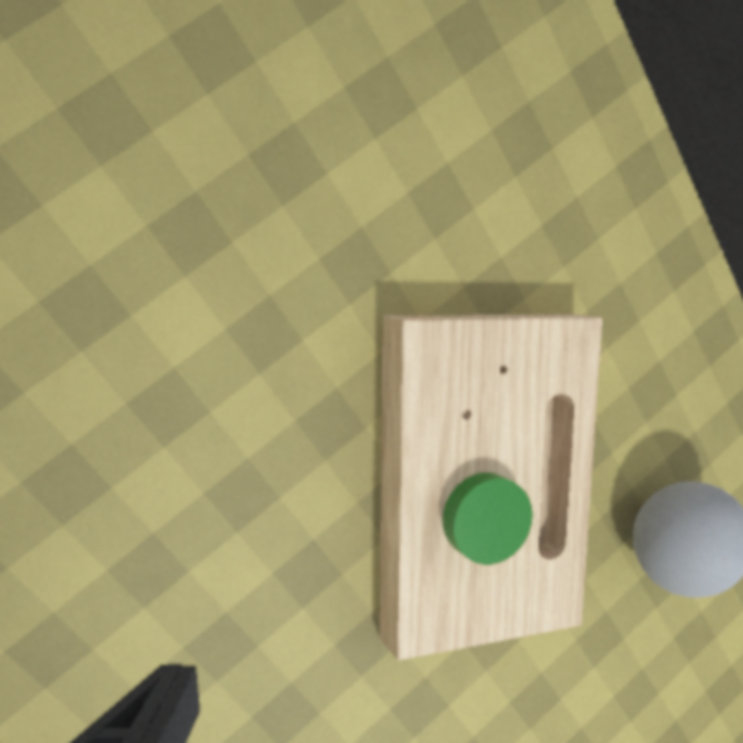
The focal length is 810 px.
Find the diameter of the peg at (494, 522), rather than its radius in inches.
about 1.5 inches
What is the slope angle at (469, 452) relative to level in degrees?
about 0°
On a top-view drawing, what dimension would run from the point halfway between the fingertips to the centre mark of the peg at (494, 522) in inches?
about 4.6 inches
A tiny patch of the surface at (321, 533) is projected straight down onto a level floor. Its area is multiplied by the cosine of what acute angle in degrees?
about 0°
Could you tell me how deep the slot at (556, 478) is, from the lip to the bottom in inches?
about 0.6 inches
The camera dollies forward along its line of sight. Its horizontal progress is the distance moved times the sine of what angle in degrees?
about 22°
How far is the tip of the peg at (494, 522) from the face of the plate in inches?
about 0.5 inches
